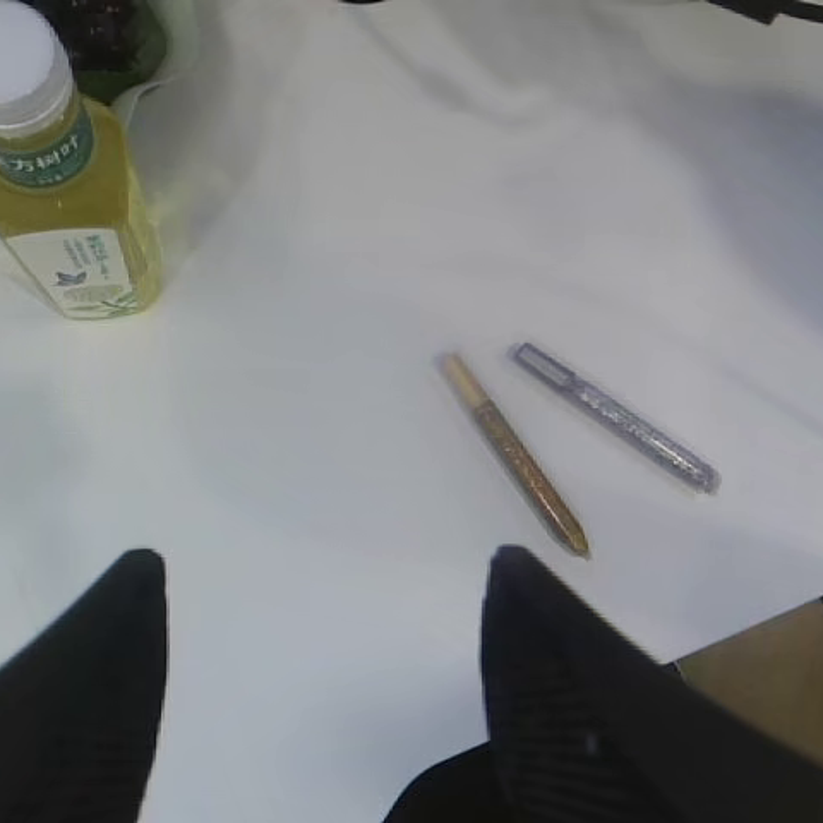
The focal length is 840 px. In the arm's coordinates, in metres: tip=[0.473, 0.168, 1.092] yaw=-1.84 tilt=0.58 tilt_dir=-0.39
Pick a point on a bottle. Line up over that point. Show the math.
Bottle: at (57, 184)
Going straight down, the gripper lands at: (268, 571)
Offset right in the image: about -0.086 m
Offset up in the image: about 0.143 m
Image right, in the arm's axes = (cos(yaw), sin(yaw)) = (cos(-1.84), sin(-1.84)) = (-0.266, -0.964)
Image up, in the arm's axes = (-sin(yaw), cos(yaw)) = (0.964, -0.266)
Move = offset right * image right + offset up * image up = -0.086 * (-0.266, -0.964) + 0.143 * (0.964, -0.266) = (0.161, 0.045) m
New position = tip + move = (0.473, 0.168) + (0.161, 0.045) = (0.634, 0.213) m
Length of the move = sqrt(0.161^2 + 0.045^2) = 0.167 m
Lined up before moving (within 0.02 m)? 0.167 >= 0.02, so no
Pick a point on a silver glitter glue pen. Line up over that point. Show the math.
Silver glitter glue pen: at (594, 402)
Going straight down, the gripper lands at: (268, 571)
Offset right in the image: about 0.177 m
Offset up in the image: about 0.093 m
Image right, in the arm's axes = (cos(yaw), sin(yaw)) = (cos(-1.84), sin(-1.84)) = (-0.266, -0.964)
Image up, in the arm's axes = (-sin(yaw), cos(yaw)) = (0.964, -0.266)
Move = offset right * image right + offset up * image up = 0.177 * (-0.266, -0.964) + 0.093 * (0.964, -0.266) = (0.043, -0.195) m
New position = tip + move = (0.473, 0.168) + (0.043, -0.195) = (0.516, -0.027) m
Length of the move = sqrt(0.043^2 + (-0.195)^2) = 0.200 m
Lined up before moving (within 0.02 m)? 0.200 >= 0.02, so no
